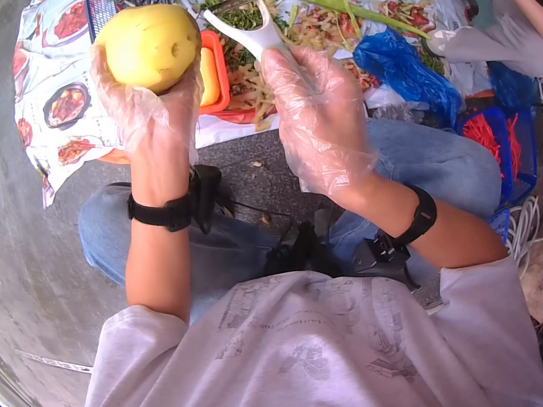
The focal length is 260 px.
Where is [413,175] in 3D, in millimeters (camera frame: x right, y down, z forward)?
(196, -35, 321)

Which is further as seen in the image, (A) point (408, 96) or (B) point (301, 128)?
(A) point (408, 96)

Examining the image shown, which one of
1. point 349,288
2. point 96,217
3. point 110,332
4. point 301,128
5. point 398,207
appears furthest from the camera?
point 349,288

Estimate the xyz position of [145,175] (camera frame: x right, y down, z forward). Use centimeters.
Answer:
(-12.0, -2.6, 23.1)

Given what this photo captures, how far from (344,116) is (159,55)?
0.163 metres

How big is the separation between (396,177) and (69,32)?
1.073 metres

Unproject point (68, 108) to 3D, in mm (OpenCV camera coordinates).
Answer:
(-700, -322, 667)

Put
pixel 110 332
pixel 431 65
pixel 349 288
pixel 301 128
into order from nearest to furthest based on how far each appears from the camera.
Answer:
pixel 301 128, pixel 110 332, pixel 349 288, pixel 431 65

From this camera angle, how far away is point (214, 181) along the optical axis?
0.301 meters

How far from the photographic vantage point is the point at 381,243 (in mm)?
252

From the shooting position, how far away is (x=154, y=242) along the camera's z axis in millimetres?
257

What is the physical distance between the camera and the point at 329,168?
18.8 centimetres

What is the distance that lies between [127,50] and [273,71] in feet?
0.453

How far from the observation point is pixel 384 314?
26.1 centimetres

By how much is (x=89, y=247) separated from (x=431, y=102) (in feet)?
2.995

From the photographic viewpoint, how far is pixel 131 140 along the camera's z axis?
217mm

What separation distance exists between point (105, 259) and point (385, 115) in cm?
76.9

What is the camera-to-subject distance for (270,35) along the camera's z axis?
18.6 centimetres

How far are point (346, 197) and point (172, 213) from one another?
16.7 cm

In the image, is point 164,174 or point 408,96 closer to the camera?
point 164,174

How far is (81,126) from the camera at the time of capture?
677 mm

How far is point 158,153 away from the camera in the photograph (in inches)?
8.83
